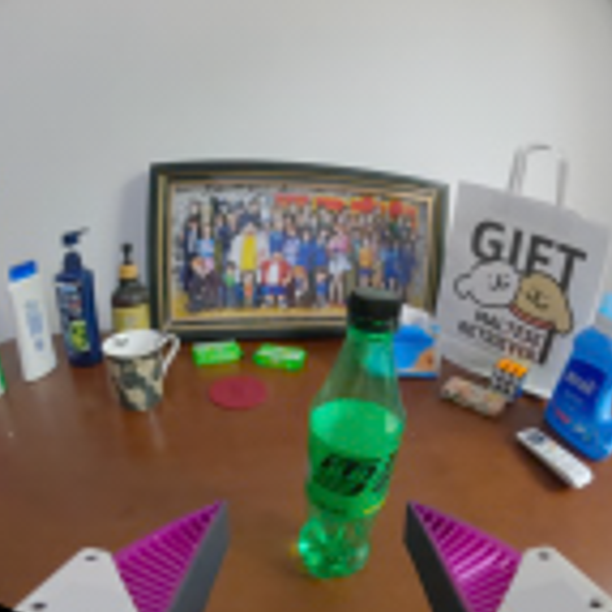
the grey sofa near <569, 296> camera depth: can't see any grey sofa
blue bottle (x, y): <601, 378>
